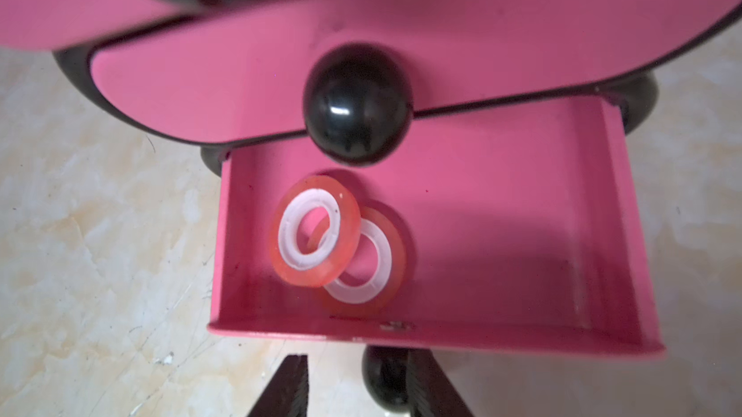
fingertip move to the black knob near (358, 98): right by 0.1 cm; up by 7.7 cm; forward by 1.5 cm
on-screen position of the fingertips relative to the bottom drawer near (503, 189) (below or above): below
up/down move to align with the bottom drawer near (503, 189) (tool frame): up by 3.0 cm
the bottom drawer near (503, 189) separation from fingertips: 10.5 cm
